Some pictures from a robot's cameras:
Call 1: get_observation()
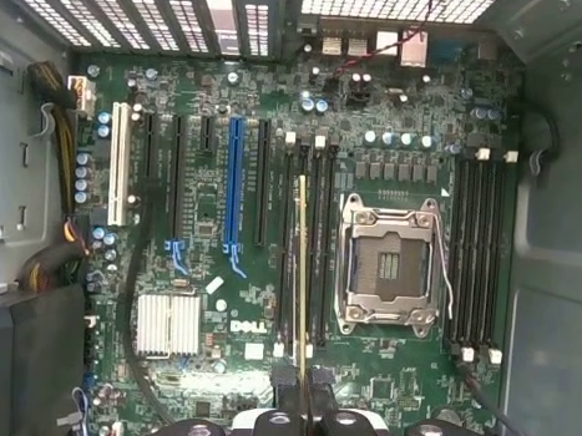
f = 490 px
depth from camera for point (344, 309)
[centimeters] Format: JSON {"value_cm": 35.8}
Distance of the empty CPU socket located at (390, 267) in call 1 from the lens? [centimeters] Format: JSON {"value_cm": 36.0}
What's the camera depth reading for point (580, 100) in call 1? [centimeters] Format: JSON {"value_cm": 30.2}
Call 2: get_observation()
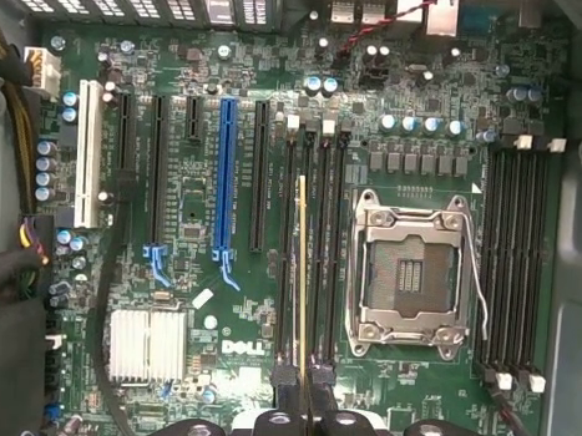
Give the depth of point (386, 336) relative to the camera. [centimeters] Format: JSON {"value_cm": 30.0}
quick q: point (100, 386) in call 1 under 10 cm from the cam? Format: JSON {"value": false}
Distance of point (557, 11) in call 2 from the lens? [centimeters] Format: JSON {"value_cm": 29.6}
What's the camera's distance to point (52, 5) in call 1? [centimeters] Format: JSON {"value_cm": 27.2}
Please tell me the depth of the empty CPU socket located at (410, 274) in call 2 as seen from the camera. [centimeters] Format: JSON {"value_cm": 30.3}
